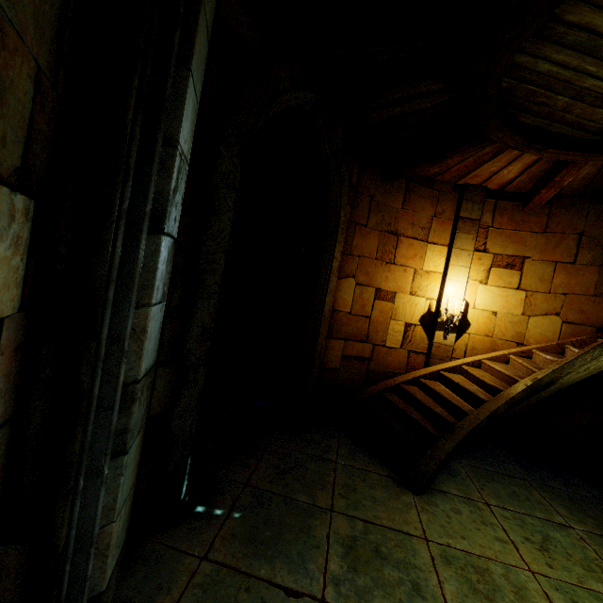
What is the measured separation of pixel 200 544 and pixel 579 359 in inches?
210

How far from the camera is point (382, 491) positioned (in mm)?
4273

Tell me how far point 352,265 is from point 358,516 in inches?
175

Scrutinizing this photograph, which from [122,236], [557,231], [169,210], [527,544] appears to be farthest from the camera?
[557,231]

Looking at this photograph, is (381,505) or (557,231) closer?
(381,505)

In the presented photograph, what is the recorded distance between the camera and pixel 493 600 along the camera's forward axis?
9.52 feet

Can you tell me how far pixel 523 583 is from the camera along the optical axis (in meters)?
3.16

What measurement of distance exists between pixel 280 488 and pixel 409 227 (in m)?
5.83

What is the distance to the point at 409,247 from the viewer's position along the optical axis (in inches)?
276

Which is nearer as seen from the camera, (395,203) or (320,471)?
(320,471)

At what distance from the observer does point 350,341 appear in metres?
6.75

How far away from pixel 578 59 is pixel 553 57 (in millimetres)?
247

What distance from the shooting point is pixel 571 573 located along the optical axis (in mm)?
3418

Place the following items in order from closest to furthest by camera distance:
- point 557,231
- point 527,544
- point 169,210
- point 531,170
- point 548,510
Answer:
1. point 169,210
2. point 527,544
3. point 548,510
4. point 531,170
5. point 557,231

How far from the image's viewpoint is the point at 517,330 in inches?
268

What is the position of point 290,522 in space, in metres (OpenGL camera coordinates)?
(-0.12, -2.49, -3.40)

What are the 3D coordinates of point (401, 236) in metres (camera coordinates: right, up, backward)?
(2.30, 1.50, -6.93)

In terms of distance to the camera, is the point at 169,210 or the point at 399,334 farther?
the point at 399,334

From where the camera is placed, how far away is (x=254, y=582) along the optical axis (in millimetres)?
2645

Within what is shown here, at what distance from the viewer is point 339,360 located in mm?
6664

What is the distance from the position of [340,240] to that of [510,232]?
4131 mm

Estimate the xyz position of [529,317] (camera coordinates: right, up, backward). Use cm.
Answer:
(510, -37, -673)

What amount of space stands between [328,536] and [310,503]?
0.50 m
